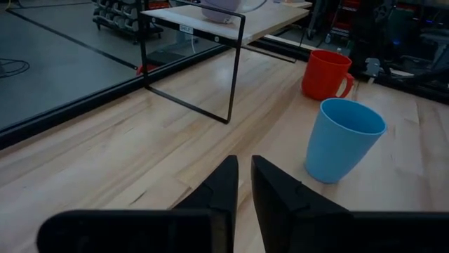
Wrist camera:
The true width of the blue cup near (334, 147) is 7 centimeters.
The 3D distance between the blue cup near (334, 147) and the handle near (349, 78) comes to 24 centimeters.
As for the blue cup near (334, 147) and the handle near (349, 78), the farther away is the handle.
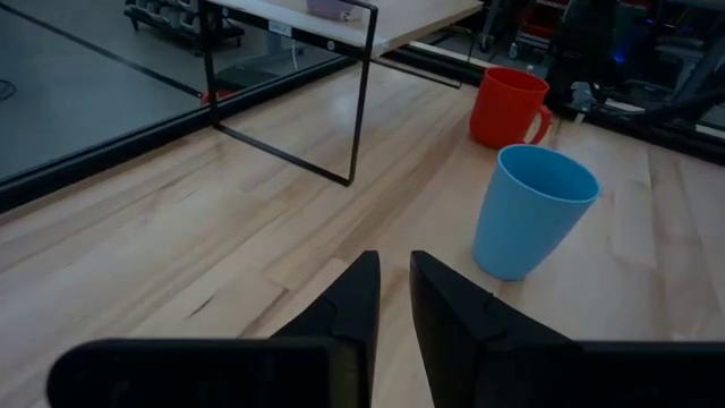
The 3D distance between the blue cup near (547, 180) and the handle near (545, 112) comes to 19 centimeters.
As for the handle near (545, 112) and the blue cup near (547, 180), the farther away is the handle.
